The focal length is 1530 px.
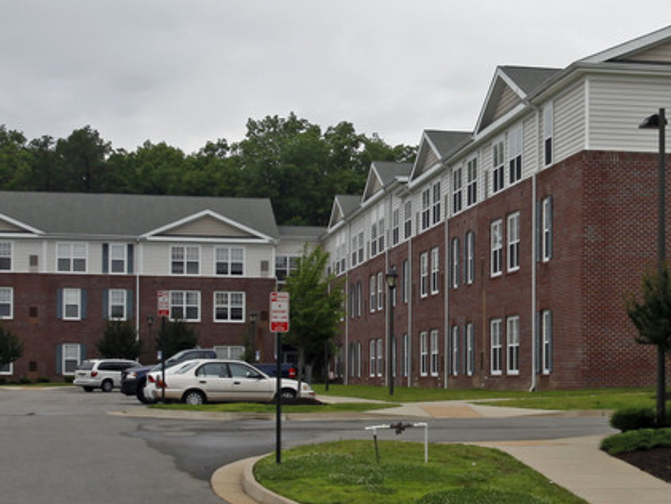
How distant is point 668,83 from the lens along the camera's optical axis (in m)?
43.6

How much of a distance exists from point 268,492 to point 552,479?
14.5ft

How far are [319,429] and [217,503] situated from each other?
12.5 metres

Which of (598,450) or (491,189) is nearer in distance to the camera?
(598,450)

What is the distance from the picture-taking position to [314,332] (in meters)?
76.1

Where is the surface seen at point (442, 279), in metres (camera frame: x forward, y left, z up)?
(61.97, -4.37, -1.13)

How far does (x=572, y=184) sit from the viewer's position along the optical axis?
146 ft

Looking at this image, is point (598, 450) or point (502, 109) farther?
point (502, 109)

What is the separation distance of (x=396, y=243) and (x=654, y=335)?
47.0 meters

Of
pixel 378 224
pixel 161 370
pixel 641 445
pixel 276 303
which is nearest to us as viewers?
pixel 276 303

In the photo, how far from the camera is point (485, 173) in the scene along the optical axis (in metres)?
55.8

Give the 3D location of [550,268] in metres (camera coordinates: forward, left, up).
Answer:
(46.83, -6.67, -0.52)

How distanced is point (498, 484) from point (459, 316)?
3844 cm

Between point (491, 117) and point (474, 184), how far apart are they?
343cm

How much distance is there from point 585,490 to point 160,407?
21.1 m

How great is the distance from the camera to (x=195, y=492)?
66.7 ft

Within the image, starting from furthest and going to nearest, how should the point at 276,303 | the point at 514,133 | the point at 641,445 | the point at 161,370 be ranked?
the point at 514,133 > the point at 161,370 > the point at 641,445 > the point at 276,303

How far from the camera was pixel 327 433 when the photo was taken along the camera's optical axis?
30.8 m

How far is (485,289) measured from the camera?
54569 millimetres

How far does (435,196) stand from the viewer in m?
64.6

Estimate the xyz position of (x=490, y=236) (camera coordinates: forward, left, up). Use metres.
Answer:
(54.64, -5.58, 0.55)

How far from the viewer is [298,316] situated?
7550 cm

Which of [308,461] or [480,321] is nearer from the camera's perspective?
[308,461]
